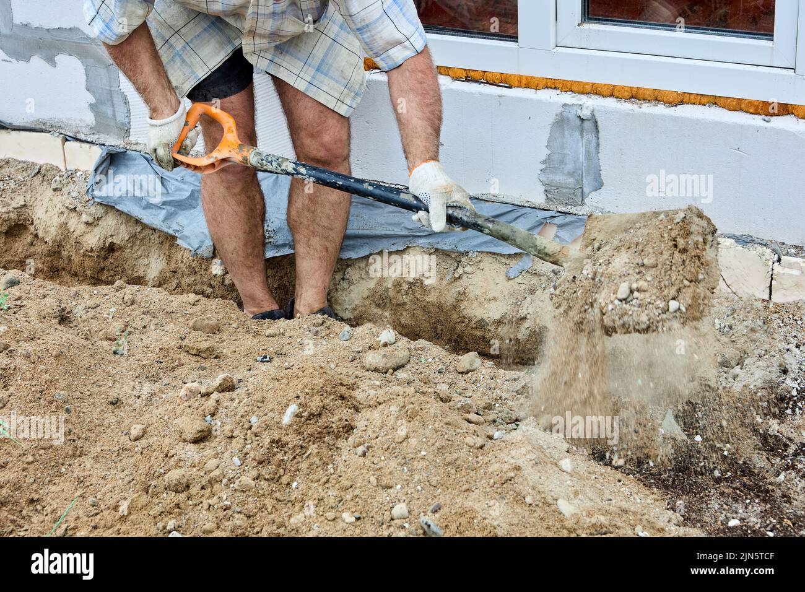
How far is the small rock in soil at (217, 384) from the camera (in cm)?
239.6
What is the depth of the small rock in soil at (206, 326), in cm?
292.0
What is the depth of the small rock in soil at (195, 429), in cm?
219.1
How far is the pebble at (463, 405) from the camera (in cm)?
240.4
